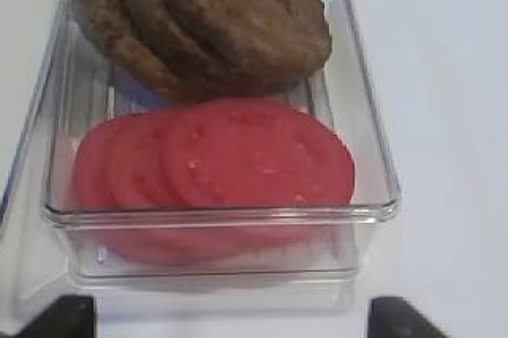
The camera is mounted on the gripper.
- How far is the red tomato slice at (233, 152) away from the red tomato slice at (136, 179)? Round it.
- 0.04m
